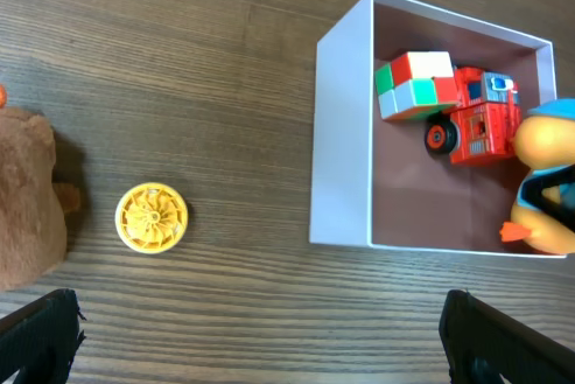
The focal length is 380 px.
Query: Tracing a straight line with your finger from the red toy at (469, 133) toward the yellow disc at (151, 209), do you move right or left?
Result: Left
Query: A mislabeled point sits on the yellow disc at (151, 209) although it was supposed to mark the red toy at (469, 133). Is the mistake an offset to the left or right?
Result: Left
